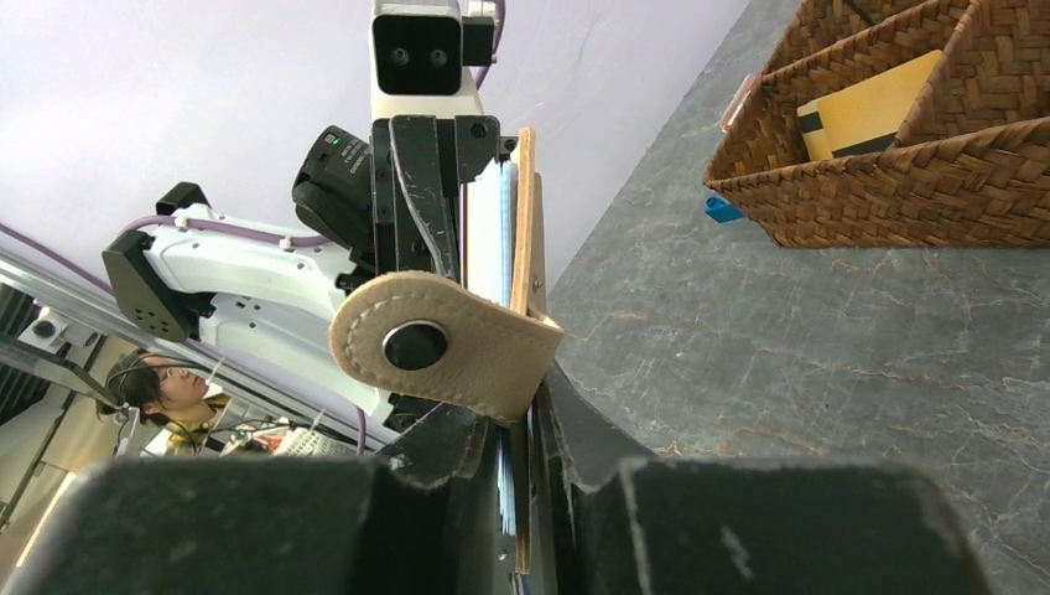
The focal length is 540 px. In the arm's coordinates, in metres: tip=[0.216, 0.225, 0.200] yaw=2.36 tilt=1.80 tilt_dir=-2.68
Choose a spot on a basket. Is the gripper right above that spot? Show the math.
Basket: pixel (950, 191)
Where the gripper would land: below the picture
Gap right in the picture ≈ 0.126 m
Gap up in the picture ≈ 0.102 m
Picture right, in the arm's axes = (cos(yaw), sin(yaw)) = (cos(2.36), sin(2.36)) = (-0.710, 0.704)
Picture up, in the arm's axes = (-sin(yaw), cos(yaw)) = (-0.704, -0.710)
Move = gap right * picture right + gap up * picture up = 0.126 * (-0.710, 0.704) + 0.102 * (-0.704, -0.710) = (-0.161, 0.016) m
New position = tip + move = (0.216, 0.225) + (-0.161, 0.016) = (0.055, 0.241) m
Distance to move = sqrt((-0.161)^2 + 0.016^2) = 0.162 m
Lined up (within 0.02 m)? 0.162 >= 0.02, so no
